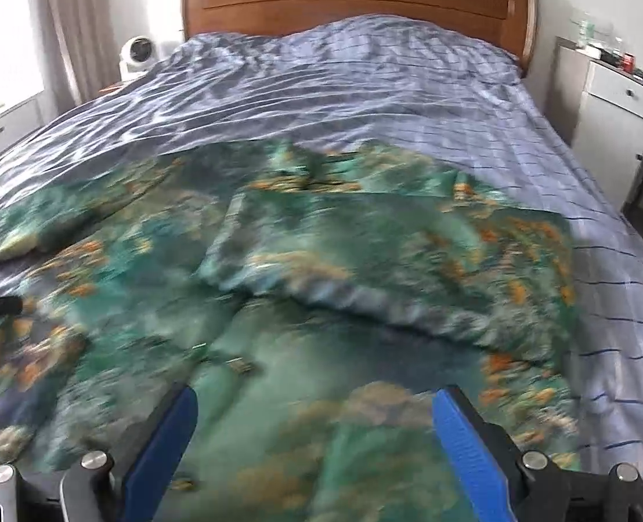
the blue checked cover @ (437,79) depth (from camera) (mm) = 1079
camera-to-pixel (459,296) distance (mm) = 267
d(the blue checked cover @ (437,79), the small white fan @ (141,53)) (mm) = 1796
